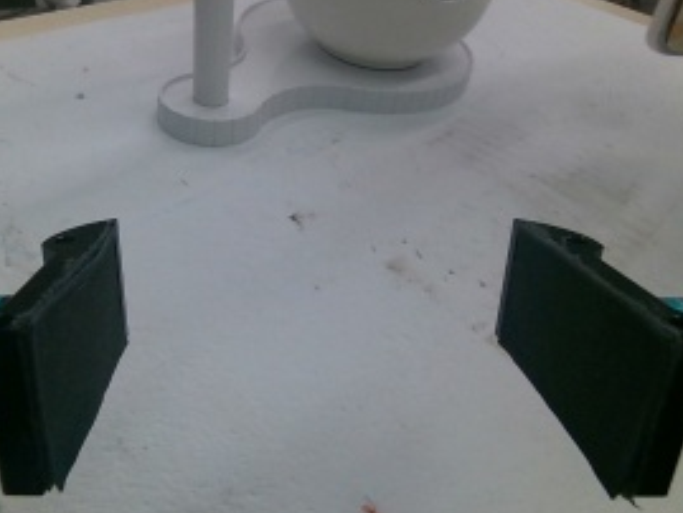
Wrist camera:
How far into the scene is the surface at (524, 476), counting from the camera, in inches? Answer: The surface at (524, 476) sits about 7.5 in away.
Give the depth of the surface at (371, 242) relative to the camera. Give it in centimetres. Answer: I'd estimate 26.0 cm.
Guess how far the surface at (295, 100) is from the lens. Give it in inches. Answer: Around 13.0 in.
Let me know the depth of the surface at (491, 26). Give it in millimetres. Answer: About 503 mm.
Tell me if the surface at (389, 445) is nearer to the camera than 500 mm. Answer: yes
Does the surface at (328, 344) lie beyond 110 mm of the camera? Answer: yes
